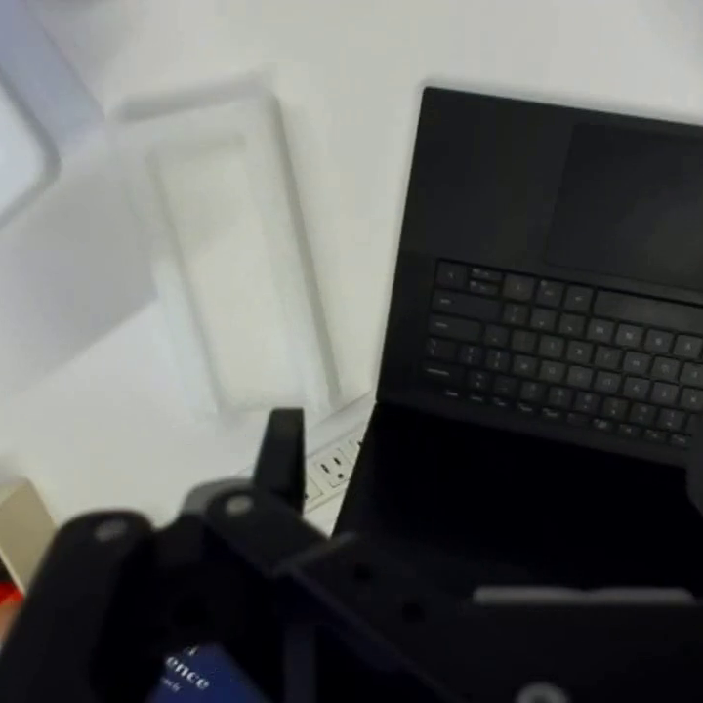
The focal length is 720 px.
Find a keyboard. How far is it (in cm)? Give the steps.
Pixel: (600, 359)
Endpoints: (638, 441), (663, 299)
Size in pixels = √((663 - 638)² + (441 - 299)²) = 144 px
Physical size ≈ 10.4 cm
Depth = focal length · physical size / size in pixels = 720 · 10.4 / 144 = 52.0 cm
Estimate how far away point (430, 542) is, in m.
0.432
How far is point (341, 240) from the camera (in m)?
0.506
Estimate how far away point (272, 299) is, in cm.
52.8
